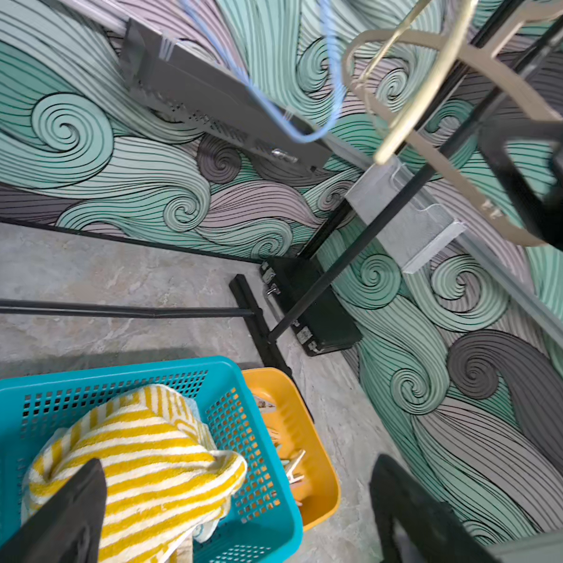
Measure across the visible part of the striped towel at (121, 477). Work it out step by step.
Actual size ~ 15.6 cm
Opposite edges: (71, 426), (182, 539)
Size in the image = sqrt((182 - 71)**2 + (539 - 426)**2) = 158 px
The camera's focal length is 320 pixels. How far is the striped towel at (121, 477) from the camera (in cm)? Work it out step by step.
Depth = focal length * actual size / size in the image = 320 * 15.6 / 158 = 31.6 cm
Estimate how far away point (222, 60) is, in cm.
58.9
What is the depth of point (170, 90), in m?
0.441
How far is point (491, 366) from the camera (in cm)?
70.0
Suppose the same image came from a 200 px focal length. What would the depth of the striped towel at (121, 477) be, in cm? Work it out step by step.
Depth = focal length * actual size / size in the image = 200 * 15.6 / 158 = 19.7 cm
